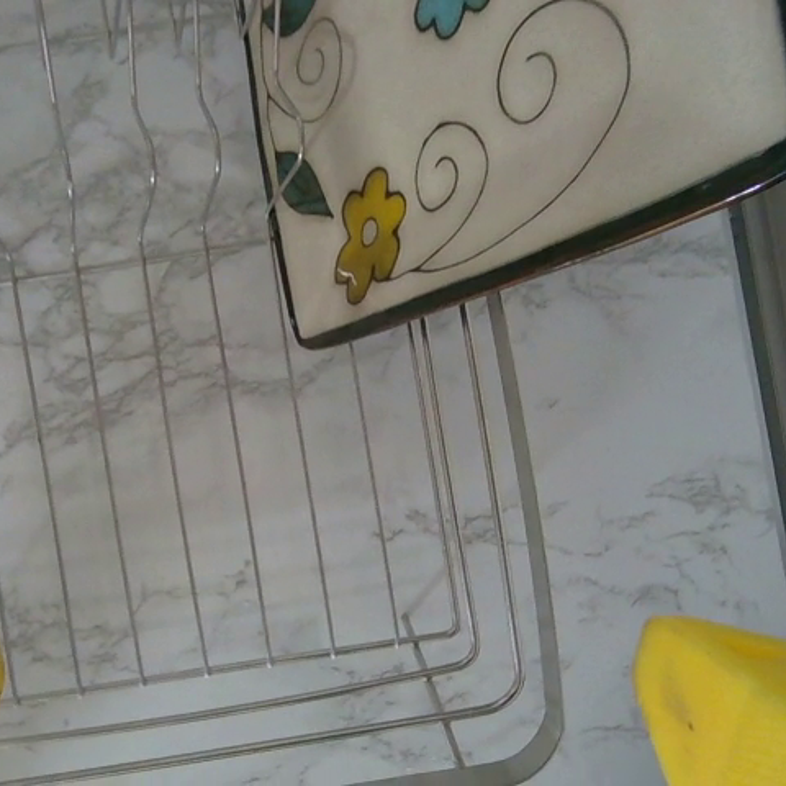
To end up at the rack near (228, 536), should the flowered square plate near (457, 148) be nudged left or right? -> left
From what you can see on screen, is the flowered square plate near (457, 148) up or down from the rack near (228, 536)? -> up
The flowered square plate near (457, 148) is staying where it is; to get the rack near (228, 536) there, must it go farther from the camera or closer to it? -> closer
